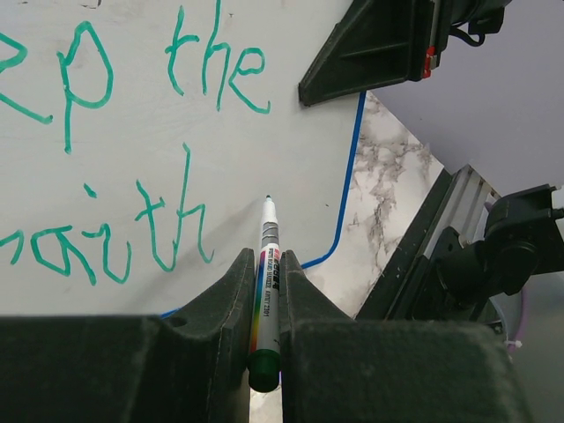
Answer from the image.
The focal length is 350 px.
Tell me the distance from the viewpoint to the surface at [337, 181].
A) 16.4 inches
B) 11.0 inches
B
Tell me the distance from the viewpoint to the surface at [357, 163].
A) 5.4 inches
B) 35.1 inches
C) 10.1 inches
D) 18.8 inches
D
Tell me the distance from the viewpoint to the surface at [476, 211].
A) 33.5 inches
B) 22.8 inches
B
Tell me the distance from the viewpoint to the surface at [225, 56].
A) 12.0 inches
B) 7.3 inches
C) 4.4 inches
B
